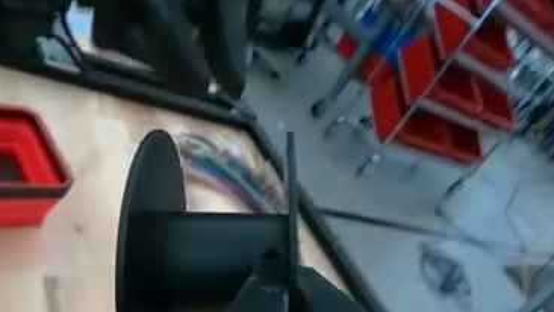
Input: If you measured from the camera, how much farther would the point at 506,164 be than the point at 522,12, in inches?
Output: The gap is 87.3 in.
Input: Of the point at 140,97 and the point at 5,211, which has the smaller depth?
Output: The point at 5,211, I think.
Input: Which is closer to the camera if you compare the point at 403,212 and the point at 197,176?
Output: The point at 197,176 is nearer.
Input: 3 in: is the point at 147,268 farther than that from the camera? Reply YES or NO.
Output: YES
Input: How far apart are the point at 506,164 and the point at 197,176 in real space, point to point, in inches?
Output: I get 202.0 in.
